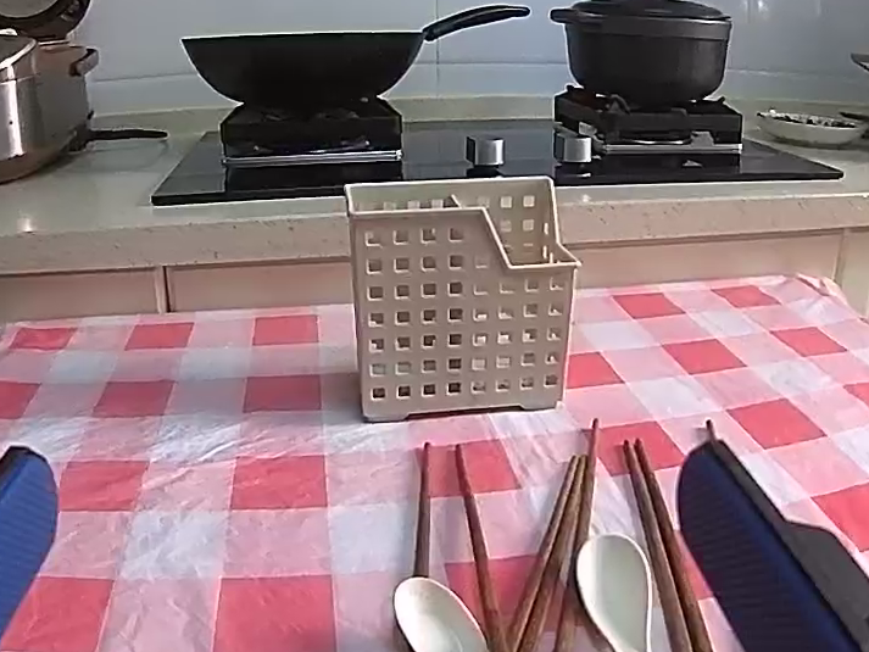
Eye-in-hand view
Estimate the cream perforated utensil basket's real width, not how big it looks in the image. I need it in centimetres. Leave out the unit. 14.3
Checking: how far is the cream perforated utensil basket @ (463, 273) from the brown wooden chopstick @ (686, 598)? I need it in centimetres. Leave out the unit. 24.1
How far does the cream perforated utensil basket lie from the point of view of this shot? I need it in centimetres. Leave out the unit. 47.2
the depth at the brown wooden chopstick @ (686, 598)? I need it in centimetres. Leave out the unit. 30.8
